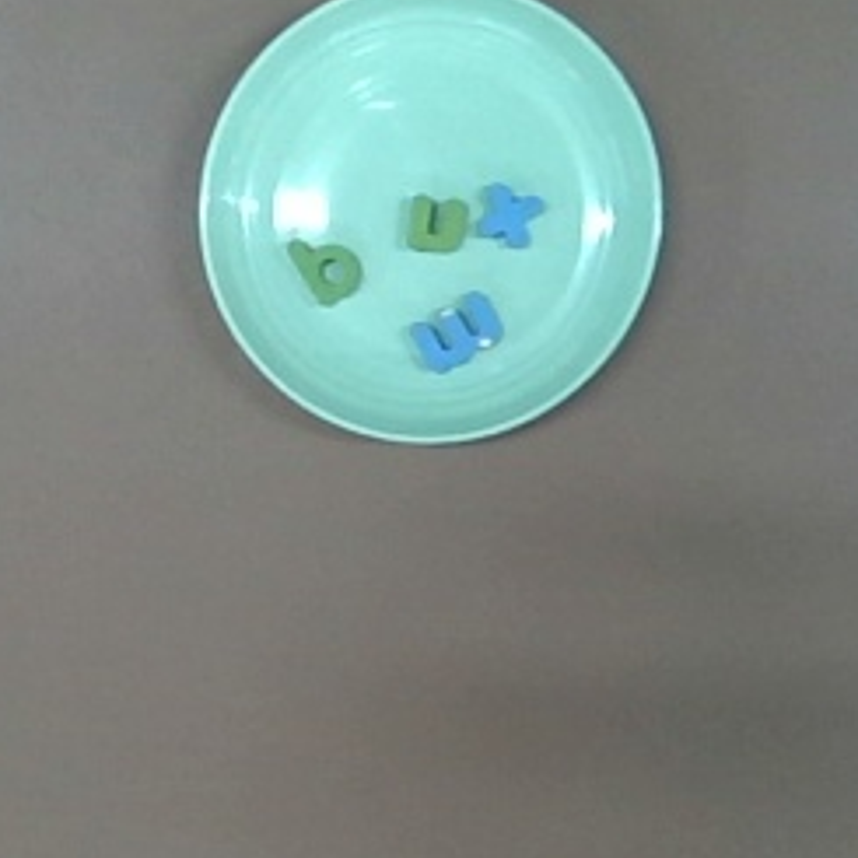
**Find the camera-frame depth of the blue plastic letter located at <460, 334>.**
About 0.609 m

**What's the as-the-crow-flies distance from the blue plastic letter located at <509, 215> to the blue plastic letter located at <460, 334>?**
About 0.057 m

